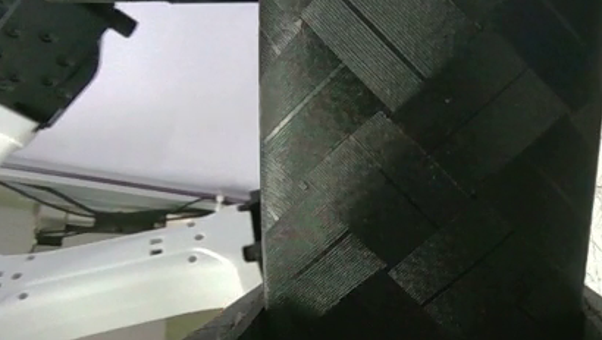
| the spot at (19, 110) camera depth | 35 cm |
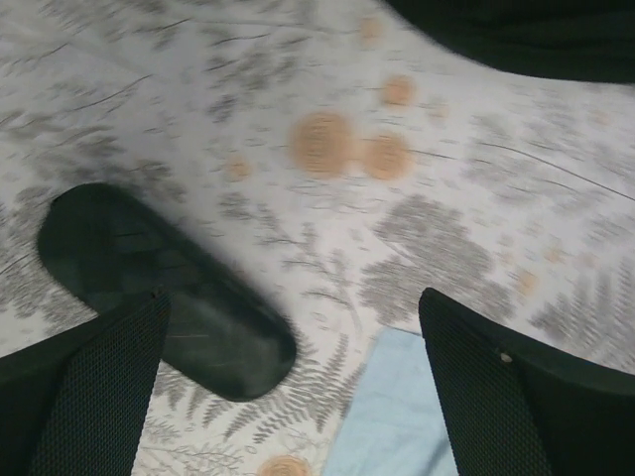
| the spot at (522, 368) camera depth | 8 cm |
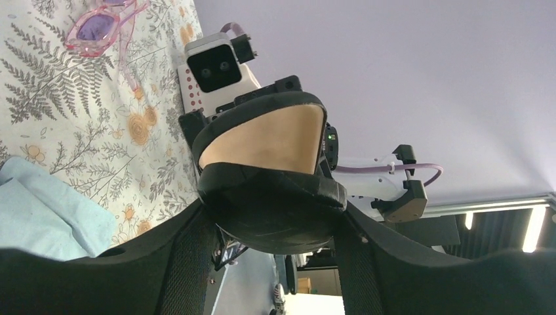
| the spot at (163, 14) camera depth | 51 cm |
